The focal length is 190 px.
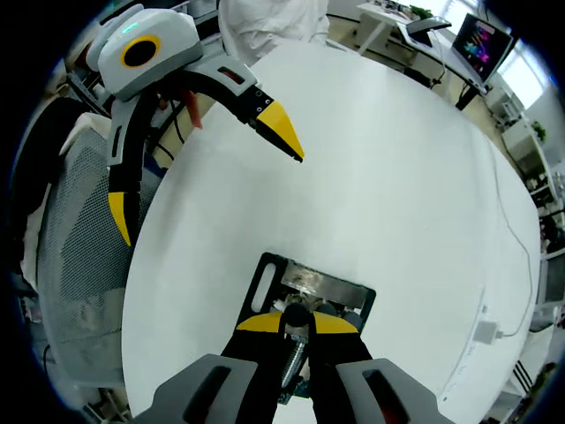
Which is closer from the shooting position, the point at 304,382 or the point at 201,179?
the point at 304,382

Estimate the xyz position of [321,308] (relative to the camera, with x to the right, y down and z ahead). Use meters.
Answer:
(0.023, 0.064, 0.133)

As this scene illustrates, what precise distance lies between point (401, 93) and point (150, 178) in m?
0.490

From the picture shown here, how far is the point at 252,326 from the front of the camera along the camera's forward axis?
0.269 ft

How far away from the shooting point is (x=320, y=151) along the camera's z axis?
22.9 centimetres

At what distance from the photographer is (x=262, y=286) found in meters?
0.192

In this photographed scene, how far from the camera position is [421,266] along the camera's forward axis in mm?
200

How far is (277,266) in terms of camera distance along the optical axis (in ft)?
0.633

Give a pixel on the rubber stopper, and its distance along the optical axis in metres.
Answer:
[296, 313], 0.118 metres

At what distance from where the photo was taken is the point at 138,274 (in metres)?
0.189

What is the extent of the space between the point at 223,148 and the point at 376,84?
32.4 centimetres

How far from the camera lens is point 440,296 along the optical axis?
19.1 centimetres

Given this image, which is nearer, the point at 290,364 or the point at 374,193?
the point at 290,364

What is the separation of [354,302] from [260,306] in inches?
3.88

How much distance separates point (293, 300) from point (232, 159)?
184 mm

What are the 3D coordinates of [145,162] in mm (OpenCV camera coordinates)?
(-230, -98, 214)

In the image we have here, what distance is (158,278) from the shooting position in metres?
0.190

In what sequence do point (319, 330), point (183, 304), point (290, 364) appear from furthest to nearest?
point (183, 304), point (290, 364), point (319, 330)
